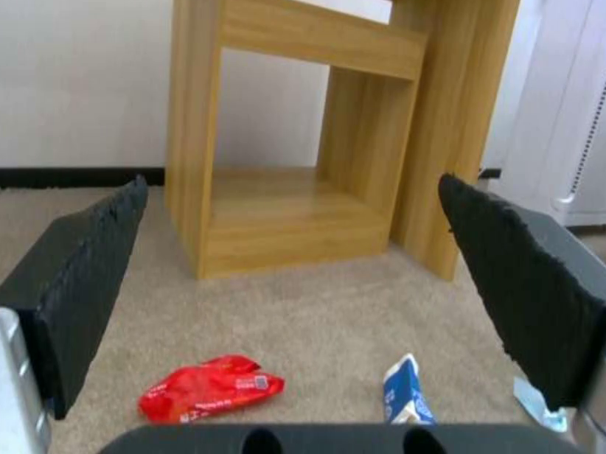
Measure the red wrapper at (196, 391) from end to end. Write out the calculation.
Real size ≈ 18.2 cm
Endpoints: (138, 408), (262, 373)
Apparent size = sqrt((262 - 138)^2 + (408 - 373)^2) = 129 px
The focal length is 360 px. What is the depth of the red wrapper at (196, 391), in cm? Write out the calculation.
Distance = focal length * real size / apparent size = 360 * 18.2 / 129 = 50.8 cm
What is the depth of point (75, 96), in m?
1.016
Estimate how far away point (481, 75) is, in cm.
84.6
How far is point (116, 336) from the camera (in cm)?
61.1
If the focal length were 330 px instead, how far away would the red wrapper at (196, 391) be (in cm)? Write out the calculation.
Distance = focal length * real size / apparent size = 330 * 18.2 / 129 = 46.6 cm
